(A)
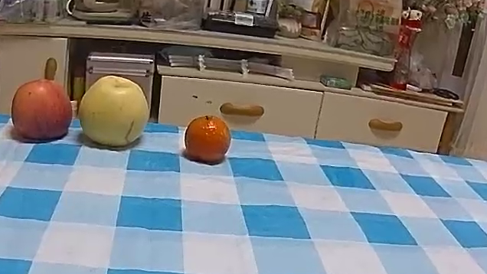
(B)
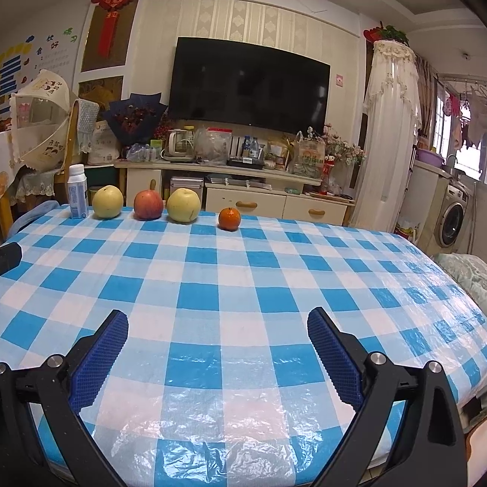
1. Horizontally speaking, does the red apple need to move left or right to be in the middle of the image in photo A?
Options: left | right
right
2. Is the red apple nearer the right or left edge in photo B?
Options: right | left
left
